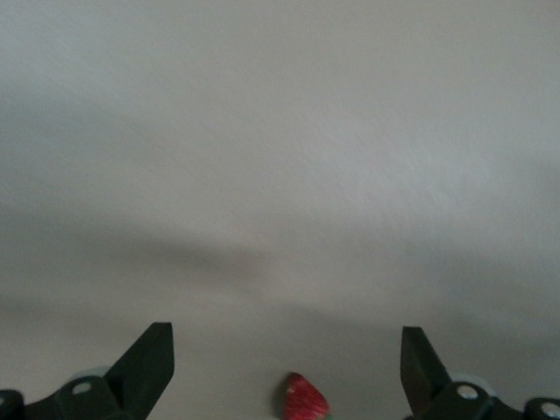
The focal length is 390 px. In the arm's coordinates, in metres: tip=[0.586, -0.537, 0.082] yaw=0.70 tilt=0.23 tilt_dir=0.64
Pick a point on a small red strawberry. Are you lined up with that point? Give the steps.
Small red strawberry: pixel (307, 417)
Where the gripper would land: (265, 285)
Offset right in the picture: about 0.021 m
Offset up in the picture: about -0.076 m
Picture right, in the arm's axes = (cos(yaw), sin(yaw)) = (cos(0.70), sin(0.70)) = (0.765, 0.644)
Picture up, in the arm's axes = (-sin(yaw), cos(yaw)) = (-0.644, 0.765)
Move = offset right * picture right + offset up * picture up = 0.021 * (0.765, 0.644) + (-0.076) * (-0.644, 0.765) = (0.065, -0.045) m
New position = tip + move = (0.586, -0.537) + (0.065, -0.045) = (0.651, -0.582) m
Length of the move = sqrt(0.065^2 + (-0.045)^2) = 0.079 m
Lined up (within 0.02 m)? 0.079 >= 0.02, so no
